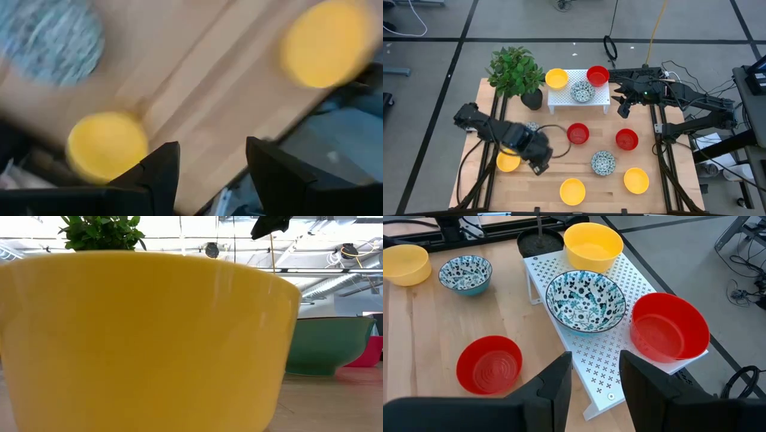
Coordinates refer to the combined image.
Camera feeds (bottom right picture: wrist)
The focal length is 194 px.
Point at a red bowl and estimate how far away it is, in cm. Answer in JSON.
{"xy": [669, 327], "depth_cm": 33.5}
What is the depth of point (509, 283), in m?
0.535
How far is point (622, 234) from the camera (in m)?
2.219
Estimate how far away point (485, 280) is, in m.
0.506
